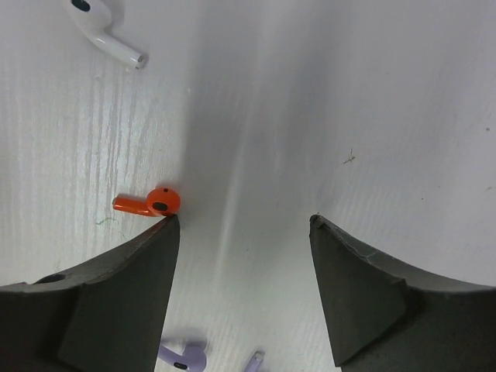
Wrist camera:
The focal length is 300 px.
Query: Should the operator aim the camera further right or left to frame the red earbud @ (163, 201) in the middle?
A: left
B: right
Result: A
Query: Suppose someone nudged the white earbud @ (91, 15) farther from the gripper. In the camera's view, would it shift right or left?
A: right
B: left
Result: B
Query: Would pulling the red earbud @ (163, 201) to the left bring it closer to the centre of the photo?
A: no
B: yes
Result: A
